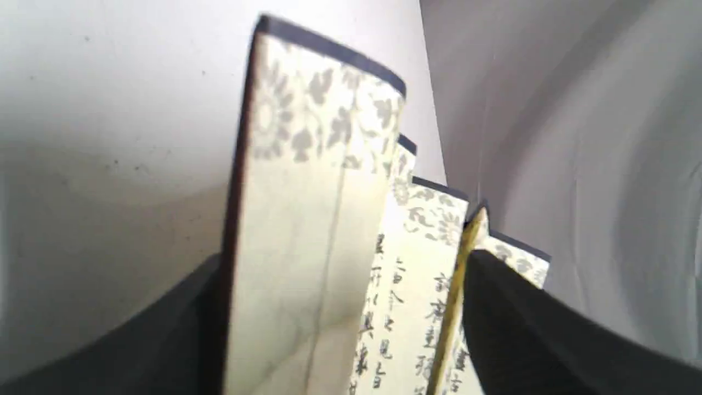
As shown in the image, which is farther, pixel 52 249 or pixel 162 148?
pixel 162 148

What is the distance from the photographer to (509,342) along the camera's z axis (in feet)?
0.311

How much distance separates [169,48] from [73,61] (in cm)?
3.0

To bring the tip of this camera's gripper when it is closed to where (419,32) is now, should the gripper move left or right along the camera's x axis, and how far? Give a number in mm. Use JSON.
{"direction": "right", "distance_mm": 52}

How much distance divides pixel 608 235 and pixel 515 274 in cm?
134.9

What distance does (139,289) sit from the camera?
4.83 inches

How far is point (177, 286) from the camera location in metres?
0.097

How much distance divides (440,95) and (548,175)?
0.343 metres

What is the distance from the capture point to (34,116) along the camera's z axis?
10.0 centimetres

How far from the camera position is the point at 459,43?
1.127 m

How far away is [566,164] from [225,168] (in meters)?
1.218

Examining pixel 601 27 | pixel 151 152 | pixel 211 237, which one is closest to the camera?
pixel 151 152

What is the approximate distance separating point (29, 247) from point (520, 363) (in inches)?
3.80

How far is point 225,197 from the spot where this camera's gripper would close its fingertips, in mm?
54

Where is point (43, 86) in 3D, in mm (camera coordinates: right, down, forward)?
(-61, -17, 102)

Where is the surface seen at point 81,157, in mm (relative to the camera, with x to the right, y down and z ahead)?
(-58, -3, 109)

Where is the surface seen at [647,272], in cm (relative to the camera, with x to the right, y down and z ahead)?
(78.3, 26.9, 129.1)

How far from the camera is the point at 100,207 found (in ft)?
0.371

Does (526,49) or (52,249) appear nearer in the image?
(52,249)

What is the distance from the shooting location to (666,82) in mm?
1069

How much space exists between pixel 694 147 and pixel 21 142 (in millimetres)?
1321

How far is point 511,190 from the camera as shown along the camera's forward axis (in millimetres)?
1301

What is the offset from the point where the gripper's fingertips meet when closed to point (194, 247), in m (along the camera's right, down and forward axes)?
(-0.045, -0.007, 0.019)

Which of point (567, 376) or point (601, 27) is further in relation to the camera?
point (601, 27)

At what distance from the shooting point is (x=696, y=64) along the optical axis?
1.033 meters

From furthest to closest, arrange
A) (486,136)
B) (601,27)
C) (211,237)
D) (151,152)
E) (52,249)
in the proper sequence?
(486,136), (601,27), (211,237), (151,152), (52,249)

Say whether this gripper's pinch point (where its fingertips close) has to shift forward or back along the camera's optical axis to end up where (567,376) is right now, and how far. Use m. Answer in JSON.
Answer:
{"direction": "back", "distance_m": 0.050}
